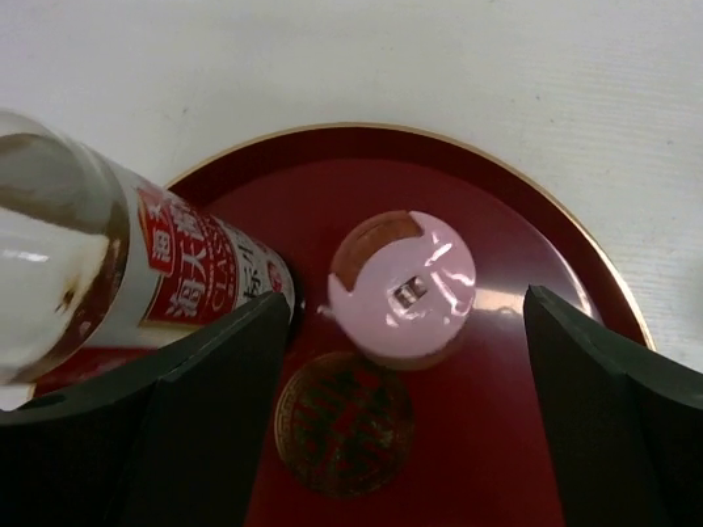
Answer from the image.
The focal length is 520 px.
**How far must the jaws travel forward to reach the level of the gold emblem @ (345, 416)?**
1.5 centimetres

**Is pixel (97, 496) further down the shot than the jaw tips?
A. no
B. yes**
B

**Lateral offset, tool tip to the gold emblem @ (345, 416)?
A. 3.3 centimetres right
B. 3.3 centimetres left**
B

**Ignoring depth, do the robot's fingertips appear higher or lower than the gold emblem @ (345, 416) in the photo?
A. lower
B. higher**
B

